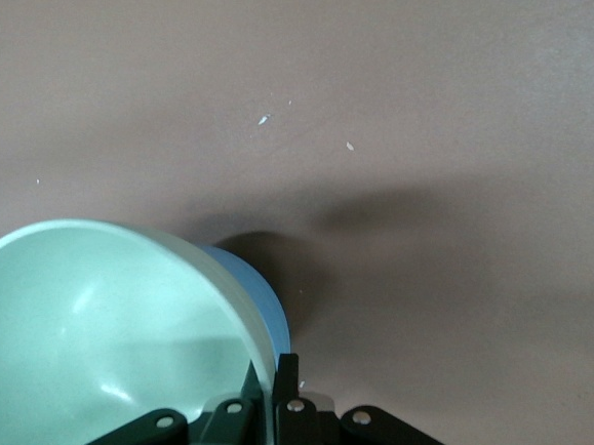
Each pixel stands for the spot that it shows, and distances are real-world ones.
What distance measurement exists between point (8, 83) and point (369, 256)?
0.328 metres

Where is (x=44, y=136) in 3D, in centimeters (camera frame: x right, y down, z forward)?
(-20.7, -7.0, 32.7)

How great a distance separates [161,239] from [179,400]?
9.6 centimetres

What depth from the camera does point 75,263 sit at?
16.6 centimetres

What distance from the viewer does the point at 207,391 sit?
18.9 cm

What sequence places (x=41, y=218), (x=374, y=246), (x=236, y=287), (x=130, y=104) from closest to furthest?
(x=236, y=287) → (x=374, y=246) → (x=130, y=104) → (x=41, y=218)

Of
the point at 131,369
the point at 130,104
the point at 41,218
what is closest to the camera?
the point at 131,369

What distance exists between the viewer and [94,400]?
0.181 meters

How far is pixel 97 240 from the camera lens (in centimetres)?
16.3

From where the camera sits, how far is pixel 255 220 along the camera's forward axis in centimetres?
26.2

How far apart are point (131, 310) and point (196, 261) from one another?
7.2cm

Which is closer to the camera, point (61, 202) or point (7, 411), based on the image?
point (7, 411)

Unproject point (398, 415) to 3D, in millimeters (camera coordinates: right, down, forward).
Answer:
(64, 123, 247)

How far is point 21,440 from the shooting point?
157 mm

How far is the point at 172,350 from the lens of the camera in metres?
0.191

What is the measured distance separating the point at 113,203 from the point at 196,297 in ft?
0.551

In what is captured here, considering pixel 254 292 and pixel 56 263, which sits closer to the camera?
pixel 56 263

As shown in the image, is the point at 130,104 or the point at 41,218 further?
the point at 41,218

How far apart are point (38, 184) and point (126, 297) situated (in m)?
0.224

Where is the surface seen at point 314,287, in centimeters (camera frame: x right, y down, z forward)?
(1.1, 4.2, 25.4)

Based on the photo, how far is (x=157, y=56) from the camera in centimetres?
26.7

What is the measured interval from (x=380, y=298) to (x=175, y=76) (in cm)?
19.5

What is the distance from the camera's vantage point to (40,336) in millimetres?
170
